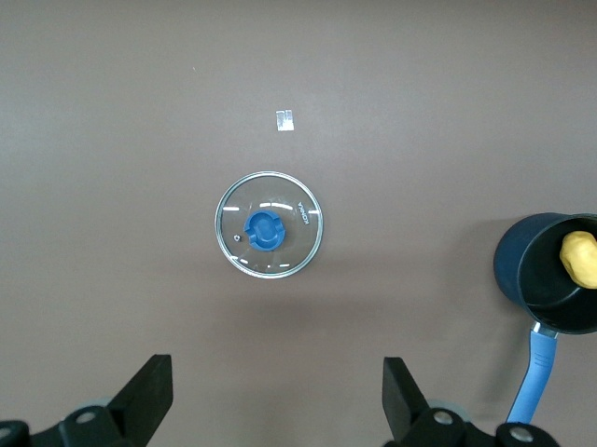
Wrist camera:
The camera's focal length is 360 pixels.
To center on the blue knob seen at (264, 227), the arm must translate left.
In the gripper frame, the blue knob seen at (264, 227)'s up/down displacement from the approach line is 30 millimetres up.
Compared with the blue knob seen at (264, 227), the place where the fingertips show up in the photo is lower.
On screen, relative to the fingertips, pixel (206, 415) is lower.
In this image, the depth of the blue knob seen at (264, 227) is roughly 531 millimetres.
